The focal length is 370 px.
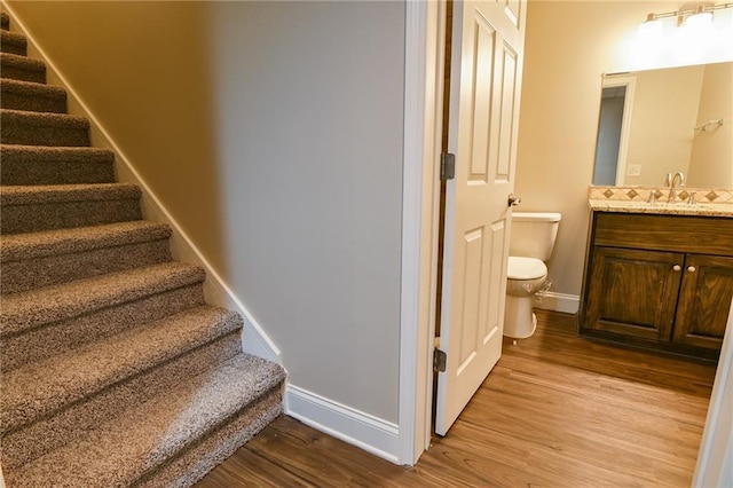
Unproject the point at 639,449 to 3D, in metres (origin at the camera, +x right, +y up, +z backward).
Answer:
(1.01, -0.76, -1.36)

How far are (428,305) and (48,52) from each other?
2565 mm

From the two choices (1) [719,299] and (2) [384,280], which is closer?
(2) [384,280]

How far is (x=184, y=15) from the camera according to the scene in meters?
1.51

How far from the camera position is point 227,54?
1.41 m

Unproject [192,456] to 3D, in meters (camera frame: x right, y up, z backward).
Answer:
(-0.58, -0.71, -1.22)

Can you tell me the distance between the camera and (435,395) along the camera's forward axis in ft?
4.67

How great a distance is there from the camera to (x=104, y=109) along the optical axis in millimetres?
1921

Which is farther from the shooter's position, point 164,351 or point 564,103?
point 564,103

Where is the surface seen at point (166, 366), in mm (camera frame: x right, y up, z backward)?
(-753, -460, -1382)

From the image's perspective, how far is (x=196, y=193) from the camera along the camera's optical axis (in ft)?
5.41

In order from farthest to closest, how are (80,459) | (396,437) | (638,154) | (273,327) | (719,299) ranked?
(638,154)
(719,299)
(273,327)
(396,437)
(80,459)

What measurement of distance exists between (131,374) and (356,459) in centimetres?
84

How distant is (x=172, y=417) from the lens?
1234mm

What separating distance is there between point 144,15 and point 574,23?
2.48 metres

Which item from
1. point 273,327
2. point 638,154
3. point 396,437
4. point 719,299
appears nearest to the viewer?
point 396,437

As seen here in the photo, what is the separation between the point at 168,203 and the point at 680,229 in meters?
2.58

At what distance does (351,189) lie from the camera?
48.5 inches

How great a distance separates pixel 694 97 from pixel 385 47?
2196 millimetres

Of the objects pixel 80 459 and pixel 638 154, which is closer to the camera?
pixel 80 459

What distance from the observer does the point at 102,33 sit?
182 cm

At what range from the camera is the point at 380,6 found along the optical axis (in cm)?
107

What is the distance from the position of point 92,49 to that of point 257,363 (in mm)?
1808
